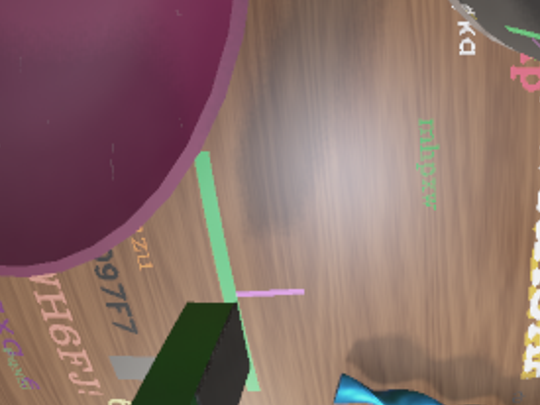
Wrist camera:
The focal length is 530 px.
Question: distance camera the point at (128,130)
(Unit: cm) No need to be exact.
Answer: The point at (128,130) sits about 13 cm away.

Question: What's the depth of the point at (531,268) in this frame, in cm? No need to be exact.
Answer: 14 cm, roughly.

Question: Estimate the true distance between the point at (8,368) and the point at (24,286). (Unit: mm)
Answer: They're about 45 mm apart.

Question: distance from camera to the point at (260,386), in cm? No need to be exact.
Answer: About 17 cm from the camera.

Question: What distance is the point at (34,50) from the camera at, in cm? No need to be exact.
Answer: I'd estimate 13 cm.

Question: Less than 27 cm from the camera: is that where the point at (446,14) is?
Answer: yes

